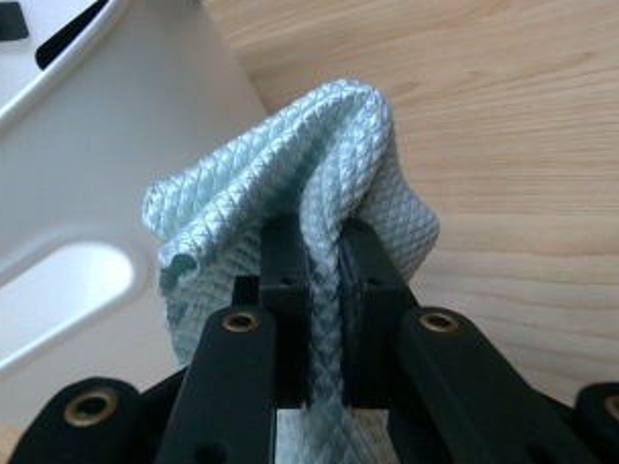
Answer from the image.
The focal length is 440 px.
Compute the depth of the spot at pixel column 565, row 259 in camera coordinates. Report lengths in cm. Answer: 17.3 cm
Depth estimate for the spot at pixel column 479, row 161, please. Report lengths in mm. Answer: 216 mm
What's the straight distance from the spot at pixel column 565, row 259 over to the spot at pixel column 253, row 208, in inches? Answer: 5.2 in
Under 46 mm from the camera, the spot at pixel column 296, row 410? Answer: No
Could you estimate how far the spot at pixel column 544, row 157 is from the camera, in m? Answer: 0.202 m
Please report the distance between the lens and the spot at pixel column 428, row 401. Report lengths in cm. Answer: 6.2 cm
